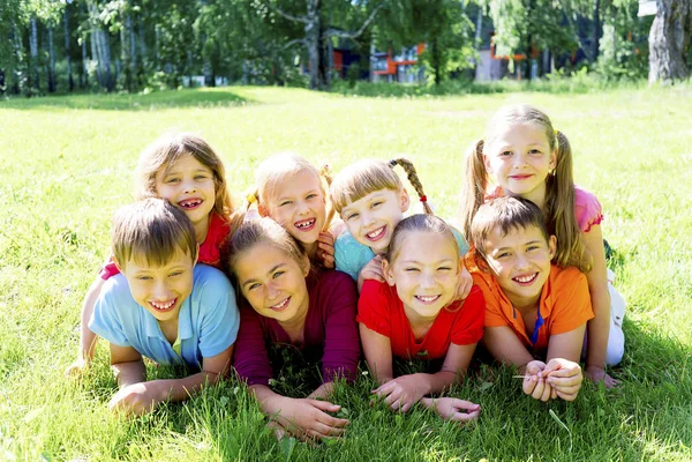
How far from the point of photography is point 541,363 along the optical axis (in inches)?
98.9

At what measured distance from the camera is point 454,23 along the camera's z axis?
22797 millimetres

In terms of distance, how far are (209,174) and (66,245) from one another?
5.92ft

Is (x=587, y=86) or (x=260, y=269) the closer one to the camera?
(x=260, y=269)

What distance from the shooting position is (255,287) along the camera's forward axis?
2.76m

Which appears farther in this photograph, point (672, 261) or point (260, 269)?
point (672, 261)

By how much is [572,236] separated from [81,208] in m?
3.90

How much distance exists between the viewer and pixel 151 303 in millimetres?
2582

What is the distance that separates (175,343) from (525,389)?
1506 millimetres

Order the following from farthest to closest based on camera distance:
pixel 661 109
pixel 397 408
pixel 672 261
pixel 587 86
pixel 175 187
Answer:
pixel 587 86 → pixel 661 109 → pixel 672 261 → pixel 175 187 → pixel 397 408

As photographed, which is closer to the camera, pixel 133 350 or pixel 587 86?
pixel 133 350

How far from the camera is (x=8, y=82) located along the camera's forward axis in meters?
33.1

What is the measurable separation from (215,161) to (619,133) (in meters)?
7.84

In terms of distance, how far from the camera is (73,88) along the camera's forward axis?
39.2 meters

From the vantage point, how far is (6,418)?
7.85ft

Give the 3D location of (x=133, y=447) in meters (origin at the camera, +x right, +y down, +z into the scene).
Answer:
(-0.77, 0.78, 2.24)

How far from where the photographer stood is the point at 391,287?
2.86m

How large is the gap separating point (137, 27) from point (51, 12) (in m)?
4.19

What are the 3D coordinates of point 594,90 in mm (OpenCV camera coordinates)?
(6962, -3925, 17391)

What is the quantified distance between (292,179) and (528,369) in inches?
56.7

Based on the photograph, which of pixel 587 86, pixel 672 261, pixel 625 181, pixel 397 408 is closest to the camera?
pixel 397 408

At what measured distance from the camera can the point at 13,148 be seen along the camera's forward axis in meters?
8.09

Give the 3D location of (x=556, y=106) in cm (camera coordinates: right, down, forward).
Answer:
(463, -273, 1366)
